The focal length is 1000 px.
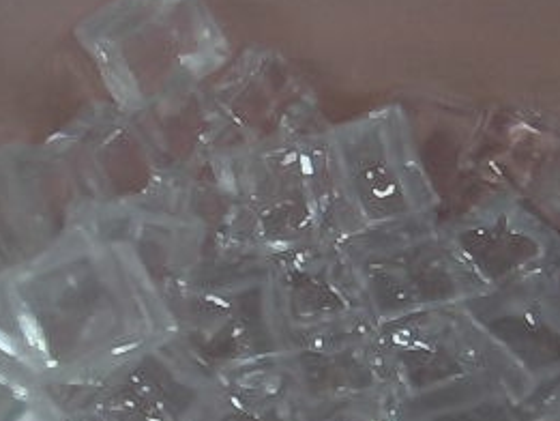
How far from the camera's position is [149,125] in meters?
0.218

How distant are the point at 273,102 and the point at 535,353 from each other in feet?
0.277

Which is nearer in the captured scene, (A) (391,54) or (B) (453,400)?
(B) (453,400)

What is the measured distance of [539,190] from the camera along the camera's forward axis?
0.230 meters

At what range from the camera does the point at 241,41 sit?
0.240 metres

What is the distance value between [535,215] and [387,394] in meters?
0.057

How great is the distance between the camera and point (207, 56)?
0.224 metres

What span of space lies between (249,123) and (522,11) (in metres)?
0.067

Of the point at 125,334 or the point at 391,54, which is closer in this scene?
the point at 125,334

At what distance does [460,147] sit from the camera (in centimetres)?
23.9

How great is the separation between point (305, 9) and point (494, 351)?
0.321 feet

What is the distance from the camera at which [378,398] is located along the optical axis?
0.179 meters

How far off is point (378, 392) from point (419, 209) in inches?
1.58

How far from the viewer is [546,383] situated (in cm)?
17.7

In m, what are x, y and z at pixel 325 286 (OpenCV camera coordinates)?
(0.009, 0.015, 0.192)

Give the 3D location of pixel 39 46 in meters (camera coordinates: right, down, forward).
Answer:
(-0.051, -0.035, 0.215)

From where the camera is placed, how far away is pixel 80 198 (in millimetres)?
205

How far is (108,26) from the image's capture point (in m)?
0.220

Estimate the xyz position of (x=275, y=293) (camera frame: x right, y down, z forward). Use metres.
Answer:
(-0.001, 0.016, 0.191)

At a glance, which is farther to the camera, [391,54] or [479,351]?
[391,54]

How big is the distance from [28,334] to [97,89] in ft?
0.237
